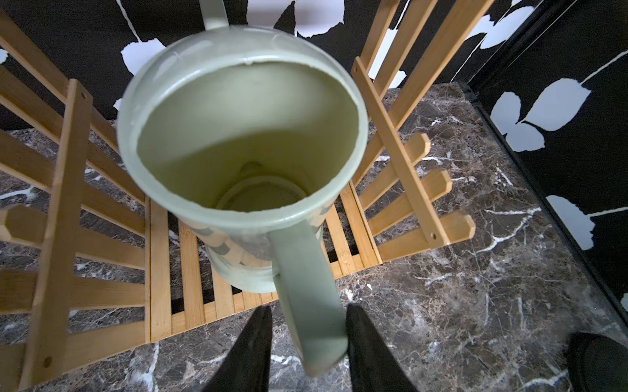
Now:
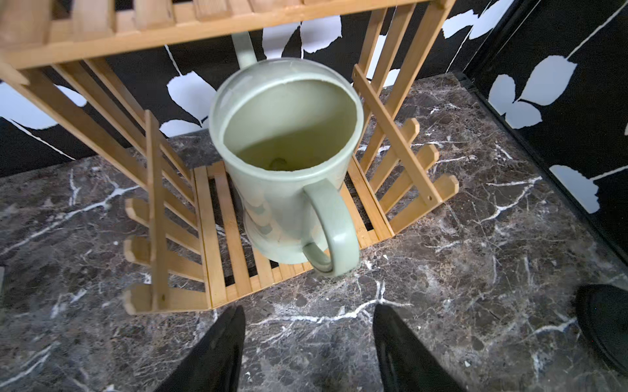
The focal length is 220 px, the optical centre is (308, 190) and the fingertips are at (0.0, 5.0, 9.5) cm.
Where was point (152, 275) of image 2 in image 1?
[30, 329]
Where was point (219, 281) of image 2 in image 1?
[165, 306]
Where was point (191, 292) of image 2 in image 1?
[117, 327]
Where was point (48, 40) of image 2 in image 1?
out of view
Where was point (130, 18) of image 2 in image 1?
out of view
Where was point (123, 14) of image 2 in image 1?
out of view
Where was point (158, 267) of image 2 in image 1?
[45, 315]
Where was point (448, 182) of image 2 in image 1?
[461, 223]
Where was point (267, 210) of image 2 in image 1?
[217, 232]
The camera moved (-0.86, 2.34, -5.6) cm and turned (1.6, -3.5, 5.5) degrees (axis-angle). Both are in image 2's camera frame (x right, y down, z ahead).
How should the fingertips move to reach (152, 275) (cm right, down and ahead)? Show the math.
Match in image 1: (30, 329)
Lens distortion: small
Without the rotation = (30, 329) rotated by (-1.6, 3.5, -5.5) degrees = (71, 352)
Shift in x = 71 - 152 = -81 px
Pixels from centre = 71 - 308 = -237 px
Depth = (focal length * move right - pixels from centre * move ahead) / shift = (220 * (-0.86) - (-237) * (-5.6)) / (-81) = (-189.2 - 1327.2) / (-81) = -1516.4 / (-81) = 18.7 cm
Right of the camera ≈ -13.2 cm
Down from the camera ≈ 6.9 cm
Offset = (right, down, depth) - fingertips = (-13.2, 6.9, 18.7) - (0.0, 5.0, 9.5) = (-13.2, 1.9, 9.2) cm
Is that point where the fingertips would close? no
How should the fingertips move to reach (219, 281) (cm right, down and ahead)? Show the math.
Match in image 1: (165, 306)
Lens distortion: small
Without the rotation = (165, 306) rotated by (-1.6, 3.5, -5.5) degrees = (193, 322)
Shift in y = 322 - 281 = 41 px
Pixels from centre = 322 - 190 = 132 px
Depth = (focal length * move down - pixels from centre * move ahead) / shift = (220 * 2.34 - 132 * (-5.6)) / 41 = (514.8 - (-739.2)) / 41 = 1254 / 41 = 30.6 cm
Right of the camera ≈ -12.3 cm
Down from the camera ≈ 11.8 cm
Offset = (right, down, depth) - fingertips = (-12.3, 11.8, 30.6) - (0.0, 5.0, 9.5) = (-12.3, 6.8, 21.1) cm
Is that point where the fingertips would close? no
